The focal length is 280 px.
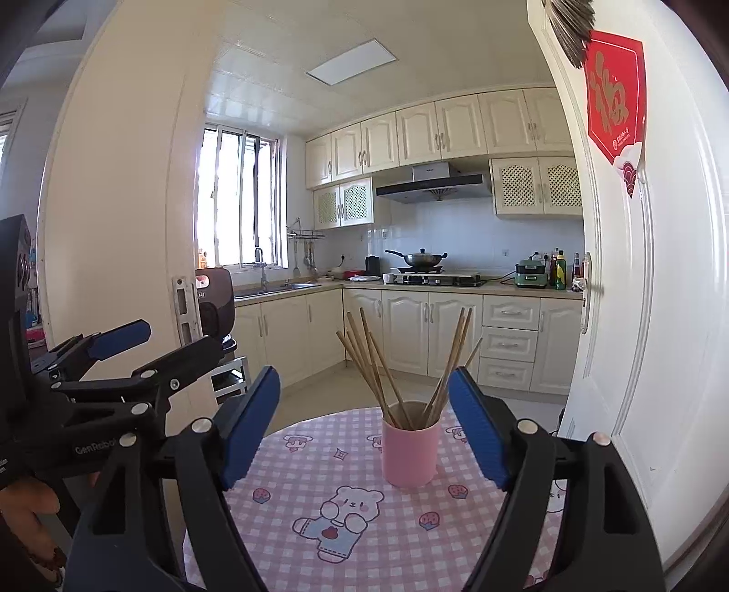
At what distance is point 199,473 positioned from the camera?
5.6 cm

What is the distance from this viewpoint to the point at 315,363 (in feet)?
7.31

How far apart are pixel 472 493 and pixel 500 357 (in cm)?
166.8

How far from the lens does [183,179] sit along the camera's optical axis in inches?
15.01

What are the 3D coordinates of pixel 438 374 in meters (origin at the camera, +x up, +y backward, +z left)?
(-0.600, -2.055, -0.574)

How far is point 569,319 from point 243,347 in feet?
6.86

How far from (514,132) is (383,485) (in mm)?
2182

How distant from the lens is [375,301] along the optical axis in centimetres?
228.6

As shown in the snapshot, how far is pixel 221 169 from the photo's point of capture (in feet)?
6.85

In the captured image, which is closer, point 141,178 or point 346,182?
point 141,178

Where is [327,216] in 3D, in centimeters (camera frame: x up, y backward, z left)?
(82.7, -280.5, 36.5)

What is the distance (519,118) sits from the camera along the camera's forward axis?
4.960 feet

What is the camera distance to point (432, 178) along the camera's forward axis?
2.05 metres

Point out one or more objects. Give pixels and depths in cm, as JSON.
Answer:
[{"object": "pink cup", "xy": [409, 456], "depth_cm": 31.9}, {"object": "round table", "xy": [296, 478], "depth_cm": 35.0}]

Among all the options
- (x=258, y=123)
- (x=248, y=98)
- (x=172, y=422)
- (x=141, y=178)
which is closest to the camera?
(x=141, y=178)

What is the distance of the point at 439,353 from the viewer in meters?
2.02

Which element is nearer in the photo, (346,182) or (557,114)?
(557,114)

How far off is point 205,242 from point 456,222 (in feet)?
7.05
